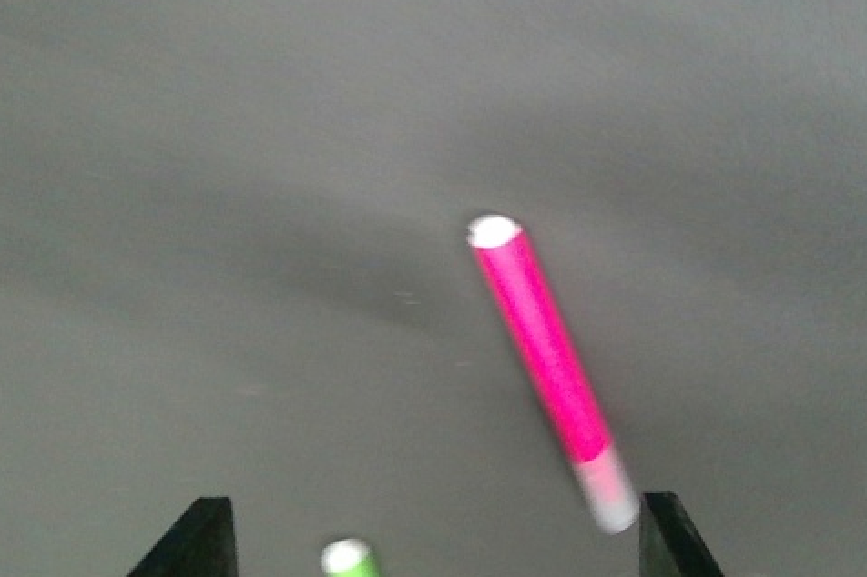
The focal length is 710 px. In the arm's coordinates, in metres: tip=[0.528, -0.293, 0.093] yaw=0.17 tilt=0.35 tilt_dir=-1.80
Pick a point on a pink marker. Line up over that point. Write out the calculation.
Pink marker: pixel (501, 244)
Spot straight below the gripper: (494, 333)
Error right in the picture ≈ 0.004 m
Error up in the picture ≈ 0.039 m
Picture right, in the arm's axes = (cos(yaw), sin(yaw)) = (cos(0.17), sin(0.17)) = (0.986, 0.169)
Picture up, in the arm's axes = (-sin(yaw), cos(yaw)) = (-0.169, 0.986)
Move = error right · picture right + error up · picture up = 0.004 · (0.986, 0.169) + 0.039 · (-0.169, 0.986) = (-0.003, 0.039) m
Goal = tip + move = (0.528, -0.293) + (-0.003, 0.039) = (0.525, -0.254) m
Distance to move = √((-0.003)² + 0.039²) = 0.039 m
Lined up already (within 0.02 m)? 0.039 ≥ 0.02, so no
